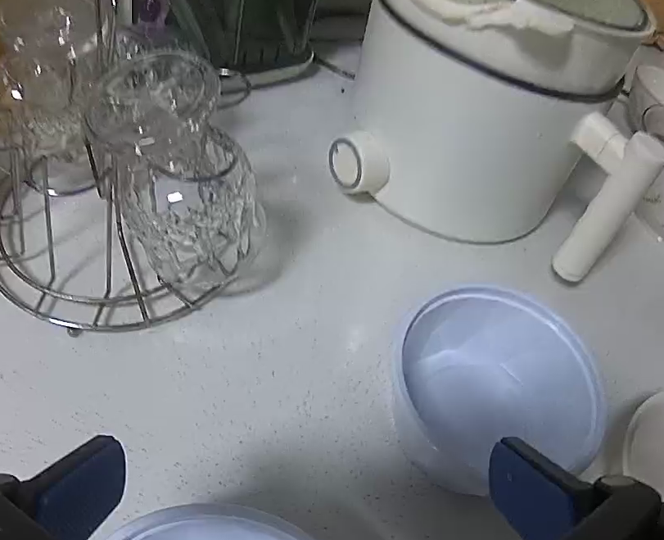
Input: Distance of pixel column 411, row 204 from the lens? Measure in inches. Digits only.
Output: 15.6
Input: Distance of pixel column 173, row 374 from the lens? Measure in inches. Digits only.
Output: 11.9
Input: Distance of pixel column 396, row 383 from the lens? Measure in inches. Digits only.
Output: 11.0
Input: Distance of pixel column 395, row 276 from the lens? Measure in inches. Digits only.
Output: 14.9
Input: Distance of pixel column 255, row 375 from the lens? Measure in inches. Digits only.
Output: 12.3
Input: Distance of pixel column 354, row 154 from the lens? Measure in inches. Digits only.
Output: 14.9
